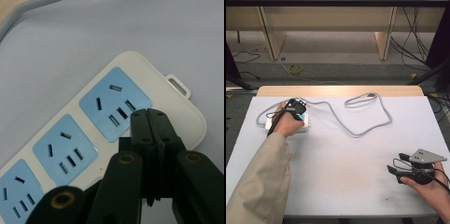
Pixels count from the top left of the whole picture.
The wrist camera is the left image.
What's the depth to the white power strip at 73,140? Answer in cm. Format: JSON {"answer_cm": 12.5}
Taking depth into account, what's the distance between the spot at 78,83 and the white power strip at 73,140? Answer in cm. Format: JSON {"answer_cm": 5.7}
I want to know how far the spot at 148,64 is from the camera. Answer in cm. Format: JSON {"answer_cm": 11.8}
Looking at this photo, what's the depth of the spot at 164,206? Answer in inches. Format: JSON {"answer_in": 5.0}
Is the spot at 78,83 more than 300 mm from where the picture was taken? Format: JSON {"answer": false}
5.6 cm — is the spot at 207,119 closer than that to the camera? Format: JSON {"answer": false}
